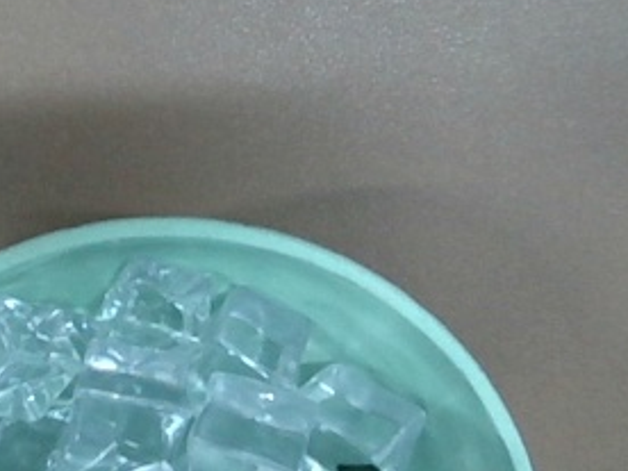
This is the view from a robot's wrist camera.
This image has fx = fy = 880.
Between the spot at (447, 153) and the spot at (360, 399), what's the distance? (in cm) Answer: 5.9 centimeters
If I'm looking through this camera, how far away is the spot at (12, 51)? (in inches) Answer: 7.3 inches
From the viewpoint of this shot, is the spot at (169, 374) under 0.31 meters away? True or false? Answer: True
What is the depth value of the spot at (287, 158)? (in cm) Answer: 19.6 centimeters
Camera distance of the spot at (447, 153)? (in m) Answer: 0.201 meters
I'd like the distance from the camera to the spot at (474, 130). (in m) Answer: 0.201 meters
